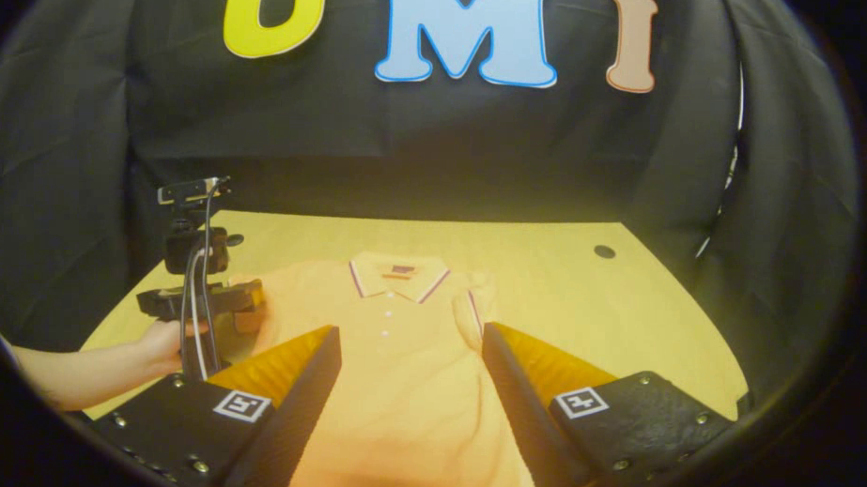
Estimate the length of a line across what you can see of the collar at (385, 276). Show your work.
True size: about 15.2 cm
Edges: (351, 274), (441, 281)
Apparent size = sqrt((441 - 351)^2 + (281 - 274)^2) = 90 px
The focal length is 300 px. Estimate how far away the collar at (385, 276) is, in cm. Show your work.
Distance = focal length * true size / apparent size = 300 * 15.2 / 90 = 50.7 cm
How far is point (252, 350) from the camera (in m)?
0.32
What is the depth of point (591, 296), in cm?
43.0
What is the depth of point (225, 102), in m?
0.56
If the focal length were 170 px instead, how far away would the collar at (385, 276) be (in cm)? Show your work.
Distance = focal length * true size / apparent size = 170 * 15.2 / 90 = 28.7 cm
